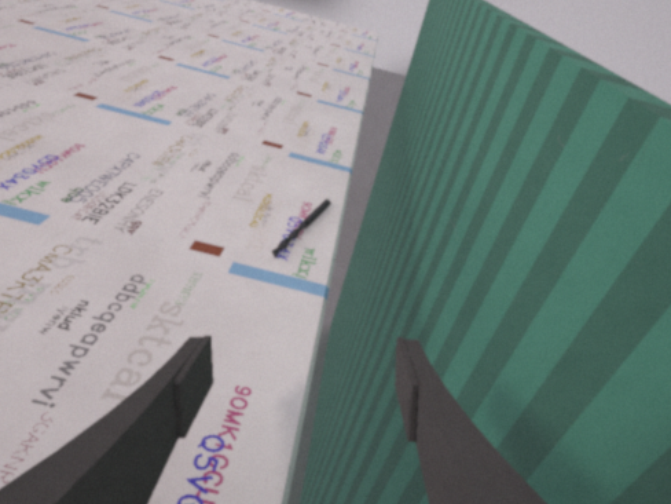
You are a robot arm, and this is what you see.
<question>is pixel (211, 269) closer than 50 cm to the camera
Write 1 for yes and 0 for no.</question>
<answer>1</answer>
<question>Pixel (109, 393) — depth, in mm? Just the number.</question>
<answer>164</answer>
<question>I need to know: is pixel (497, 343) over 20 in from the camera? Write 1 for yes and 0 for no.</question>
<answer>0</answer>
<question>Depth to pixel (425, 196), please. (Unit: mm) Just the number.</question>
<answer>463</answer>
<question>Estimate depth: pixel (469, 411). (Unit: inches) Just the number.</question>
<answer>9.0</answer>
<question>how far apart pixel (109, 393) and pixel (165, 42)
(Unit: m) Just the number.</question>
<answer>0.496</answer>
